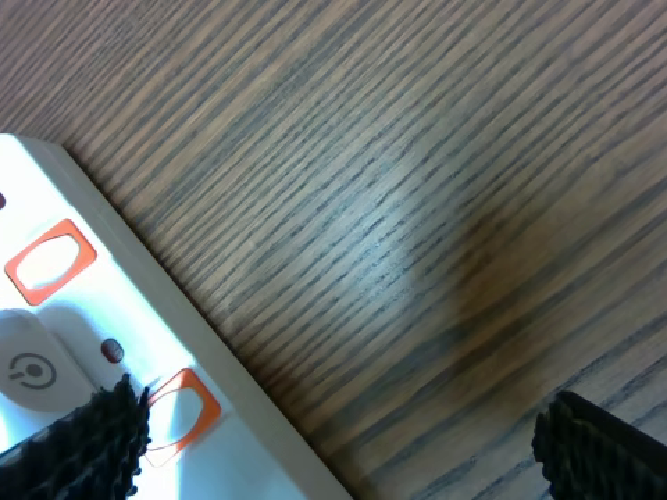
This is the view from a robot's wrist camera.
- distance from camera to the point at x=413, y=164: 5 in
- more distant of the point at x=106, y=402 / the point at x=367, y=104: The point at x=367, y=104
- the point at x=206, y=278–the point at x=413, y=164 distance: 3 in
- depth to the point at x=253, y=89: 5 in
